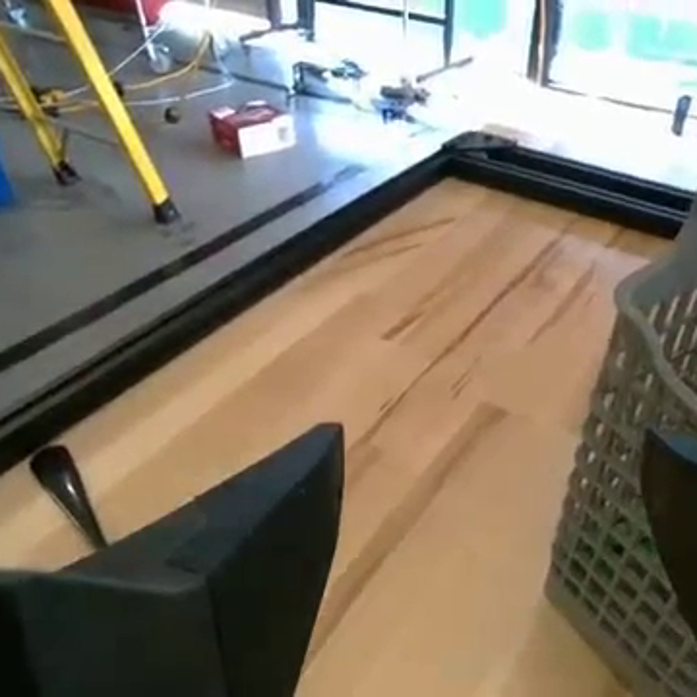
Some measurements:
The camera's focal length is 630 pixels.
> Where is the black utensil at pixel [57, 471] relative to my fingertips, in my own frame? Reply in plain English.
21.0 centimetres left, 11.7 centimetres down and 19.4 centimetres forward, relative to the hand.
